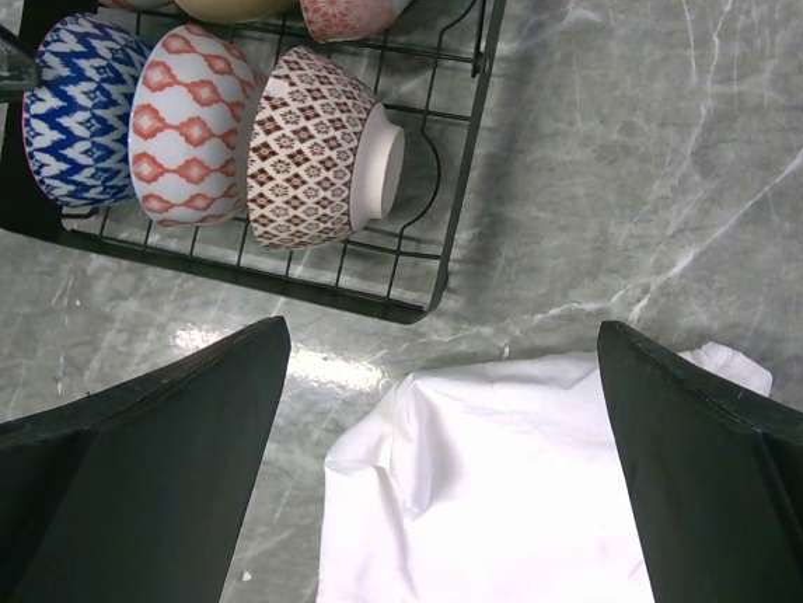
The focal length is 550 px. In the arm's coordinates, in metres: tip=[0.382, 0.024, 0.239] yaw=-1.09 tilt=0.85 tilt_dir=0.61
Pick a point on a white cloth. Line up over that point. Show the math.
White cloth: at (491, 491)
Going straight down, the gripper lands at: (505, 280)
Offset right in the picture ≈ -0.007 m
Offset up in the picture ≈ -0.142 m
Picture right, in the arm's axes = (cos(yaw), sin(yaw)) = (cos(-1.09), sin(-1.09)) = (0.462, -0.887)
Picture up, in the arm's axes = (-sin(yaw), cos(yaw)) = (0.887, 0.462)
Move = offset right * picture right + offset up * picture up = -0.007 * (0.462, -0.887) + (-0.142) * (0.887, 0.462) = (-0.129, -0.059) m
Target = tip + move = (0.382, 0.024) + (-0.129, -0.059) = (0.253, -0.035) m
Length of the move = sqrt((-0.129)^2 + (-0.059)^2) = 0.142 m
Lined up before the move (within 0.02 m)? 0.142 >= 0.02, so no
